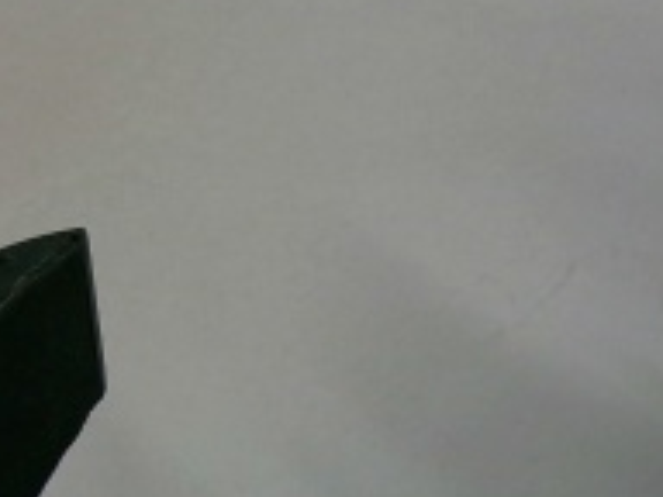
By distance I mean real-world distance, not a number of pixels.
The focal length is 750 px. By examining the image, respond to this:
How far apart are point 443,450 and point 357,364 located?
0.024 meters

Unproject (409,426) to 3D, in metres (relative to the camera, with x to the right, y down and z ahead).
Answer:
(0.014, 0.032, 0.137)

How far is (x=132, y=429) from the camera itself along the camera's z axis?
6.04 inches

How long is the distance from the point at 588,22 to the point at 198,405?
128mm

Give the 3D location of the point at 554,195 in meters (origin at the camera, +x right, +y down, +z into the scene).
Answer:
(0.047, -0.011, 0.155)

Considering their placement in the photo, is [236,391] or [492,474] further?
[236,391]

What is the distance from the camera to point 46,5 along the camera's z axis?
249 millimetres

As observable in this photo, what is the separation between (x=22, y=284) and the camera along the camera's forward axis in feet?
0.264

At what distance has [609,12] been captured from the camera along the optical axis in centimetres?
17.9

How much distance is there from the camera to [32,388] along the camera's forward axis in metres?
0.082

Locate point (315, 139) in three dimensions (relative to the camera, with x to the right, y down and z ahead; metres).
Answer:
(-0.003, -0.027, 0.183)

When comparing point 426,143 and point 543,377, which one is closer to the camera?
point 543,377

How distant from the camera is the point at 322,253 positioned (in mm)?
164

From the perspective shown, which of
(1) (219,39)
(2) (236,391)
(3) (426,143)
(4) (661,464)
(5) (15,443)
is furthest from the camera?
(1) (219,39)

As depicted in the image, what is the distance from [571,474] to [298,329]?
0.059 m

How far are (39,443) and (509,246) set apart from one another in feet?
0.322

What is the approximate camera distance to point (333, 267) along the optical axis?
0.528 feet

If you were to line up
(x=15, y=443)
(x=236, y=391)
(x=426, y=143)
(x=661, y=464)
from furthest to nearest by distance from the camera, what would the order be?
(x=426, y=143) → (x=236, y=391) → (x=661, y=464) → (x=15, y=443)

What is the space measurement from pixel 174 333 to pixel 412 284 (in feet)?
0.170

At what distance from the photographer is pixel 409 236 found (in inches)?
6.30

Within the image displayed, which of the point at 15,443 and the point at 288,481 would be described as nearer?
the point at 15,443

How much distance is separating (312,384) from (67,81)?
5.09 inches

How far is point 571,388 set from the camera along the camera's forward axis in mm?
133
